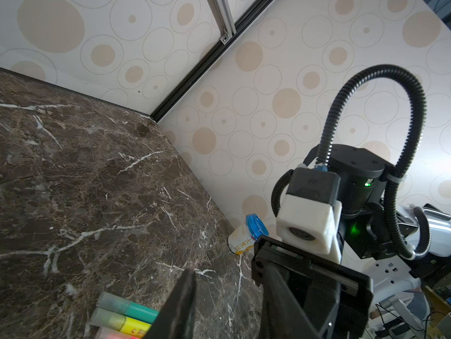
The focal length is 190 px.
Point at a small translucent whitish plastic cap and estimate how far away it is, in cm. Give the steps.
Pixel: (104, 318)
Opposite edges: (91, 315), (124, 323)
Size in pixels = √((124 - 91)² + (323 - 315)²) = 34 px
True size ≈ 3.7 cm
Distance from the camera = focal length · true size / size in pixels = 190 · 3.7 / 34 = 20.7 cm
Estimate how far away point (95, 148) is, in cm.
39.1
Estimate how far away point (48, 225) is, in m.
0.24
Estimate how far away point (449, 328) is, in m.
0.61
